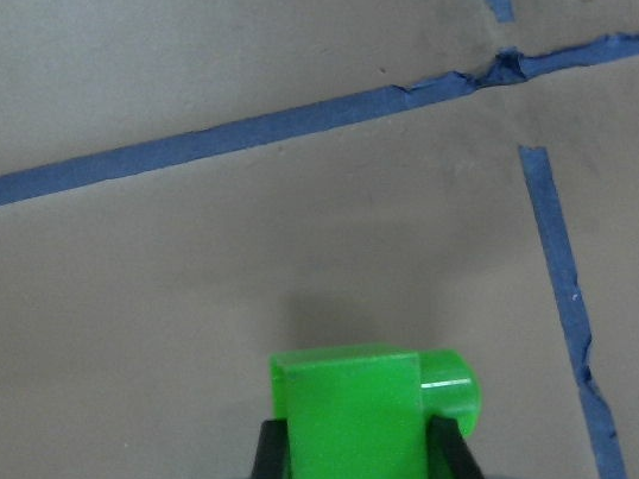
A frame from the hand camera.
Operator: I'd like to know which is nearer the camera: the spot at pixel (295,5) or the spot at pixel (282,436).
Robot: spot at pixel (282,436)
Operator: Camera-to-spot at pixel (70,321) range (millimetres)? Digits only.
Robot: 192
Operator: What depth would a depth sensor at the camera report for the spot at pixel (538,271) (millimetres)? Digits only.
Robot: 200
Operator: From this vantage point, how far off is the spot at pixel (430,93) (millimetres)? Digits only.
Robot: 200
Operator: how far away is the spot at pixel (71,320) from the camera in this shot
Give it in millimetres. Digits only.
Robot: 192
